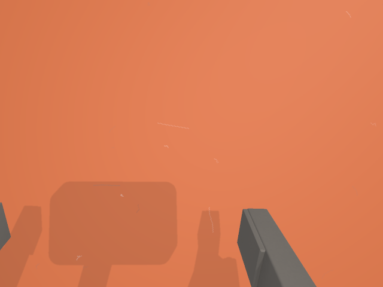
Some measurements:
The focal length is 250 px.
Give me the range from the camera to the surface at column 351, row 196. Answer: 17.4cm
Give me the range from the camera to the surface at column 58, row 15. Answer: 16.8cm
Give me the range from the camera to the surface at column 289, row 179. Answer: 17.1cm
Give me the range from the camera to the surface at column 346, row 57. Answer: 18.5cm
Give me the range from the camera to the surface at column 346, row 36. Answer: 18.6cm
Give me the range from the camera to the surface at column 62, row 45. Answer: 16.6cm
